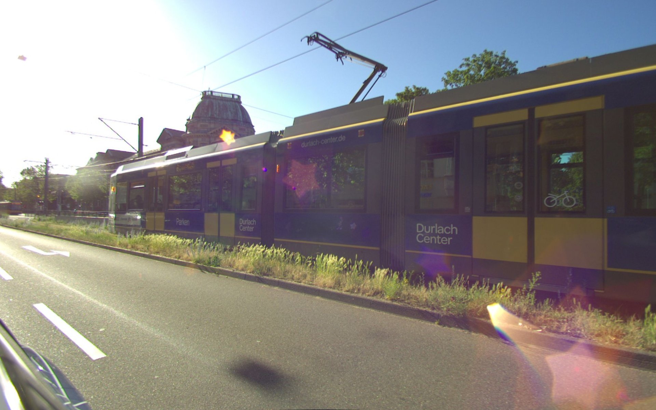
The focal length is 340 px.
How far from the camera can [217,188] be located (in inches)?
375

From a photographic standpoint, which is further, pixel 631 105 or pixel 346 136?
pixel 346 136

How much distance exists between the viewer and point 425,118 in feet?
18.7

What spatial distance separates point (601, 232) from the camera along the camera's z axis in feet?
13.6

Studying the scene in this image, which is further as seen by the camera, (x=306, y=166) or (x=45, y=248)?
(x=45, y=248)

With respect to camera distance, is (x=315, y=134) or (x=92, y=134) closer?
(x=315, y=134)

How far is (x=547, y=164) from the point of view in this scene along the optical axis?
453cm

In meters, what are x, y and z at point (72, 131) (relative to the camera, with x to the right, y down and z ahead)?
(-14.74, -4.15, 20.05)

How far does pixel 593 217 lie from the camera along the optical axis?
419cm

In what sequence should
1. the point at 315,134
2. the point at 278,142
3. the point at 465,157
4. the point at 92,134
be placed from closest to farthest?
the point at 465,157
the point at 315,134
the point at 278,142
the point at 92,134

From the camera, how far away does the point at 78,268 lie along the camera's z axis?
26.5 ft

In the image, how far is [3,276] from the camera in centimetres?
726

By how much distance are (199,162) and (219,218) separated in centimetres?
203

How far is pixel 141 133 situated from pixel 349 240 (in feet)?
69.8

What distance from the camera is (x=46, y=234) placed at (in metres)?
18.5

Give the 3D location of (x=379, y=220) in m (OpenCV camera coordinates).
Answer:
(1.02, 0.29, 6.19)

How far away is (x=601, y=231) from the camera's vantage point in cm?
415

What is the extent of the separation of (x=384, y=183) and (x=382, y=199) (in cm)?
28

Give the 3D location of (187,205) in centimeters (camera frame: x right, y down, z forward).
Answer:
(-435, 6, 1093)

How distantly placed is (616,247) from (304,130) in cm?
566

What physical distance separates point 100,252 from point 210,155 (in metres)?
4.87

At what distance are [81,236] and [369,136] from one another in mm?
14168

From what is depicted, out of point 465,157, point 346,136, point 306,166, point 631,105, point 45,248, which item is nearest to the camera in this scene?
point 631,105
